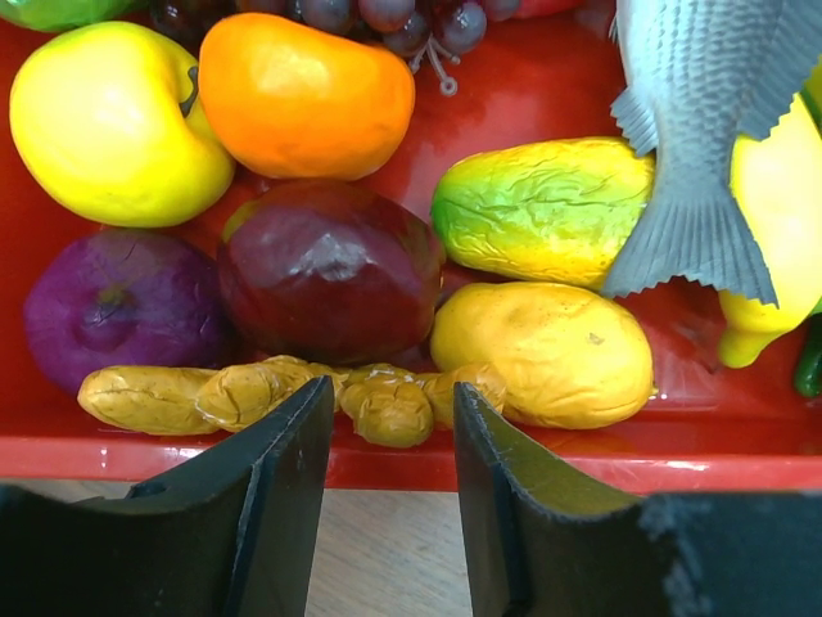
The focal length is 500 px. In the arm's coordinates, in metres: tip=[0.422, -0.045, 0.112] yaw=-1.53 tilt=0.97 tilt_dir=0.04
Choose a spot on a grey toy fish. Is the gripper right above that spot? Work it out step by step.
Grey toy fish: at (714, 67)
Where the gripper would land: (392, 394)
Offset right in the picture: about 0.109 m
Offset up in the picture: about 0.111 m
Picture right, in the arm's axes = (cos(yaw), sin(yaw)) = (cos(-1.53), sin(-1.53)) = (0.041, -0.999)
Picture up, in the arm's axes = (-sin(yaw), cos(yaw)) = (0.999, 0.041)
Move = offset right * picture right + offset up * picture up = 0.109 * (0.041, -0.999) + 0.111 * (0.999, 0.041) = (0.115, -0.104) m
Goal = tip + move = (0.422, -0.045) + (0.115, -0.104) = (0.537, -0.149) m
Distance to move = sqrt(0.115^2 + (-0.104)^2) = 0.155 m
Lined up (within 0.02 m)? 0.155 >= 0.02, so no
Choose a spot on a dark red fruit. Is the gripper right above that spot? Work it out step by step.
Dark red fruit: at (329, 269)
Where the gripper would land: (392, 394)
Offset right in the picture: about -0.020 m
Offset up in the picture: about 0.037 m
Picture right, in the arm's axes = (cos(yaw), sin(yaw)) = (cos(-1.53), sin(-1.53)) = (0.041, -0.999)
Picture up, in the arm's axes = (-sin(yaw), cos(yaw)) = (0.999, 0.041)
Move = offset right * picture right + offset up * picture up = -0.020 * (0.041, -0.999) + 0.037 * (0.999, 0.041) = (0.036, 0.021) m
Goal = tip + move = (0.422, -0.045) + (0.036, 0.021) = (0.458, -0.024) m
Distance to move = sqrt(0.036^2 + 0.021^2) = 0.042 m
Lined up (within 0.02 m)? 0.042 >= 0.02, so no
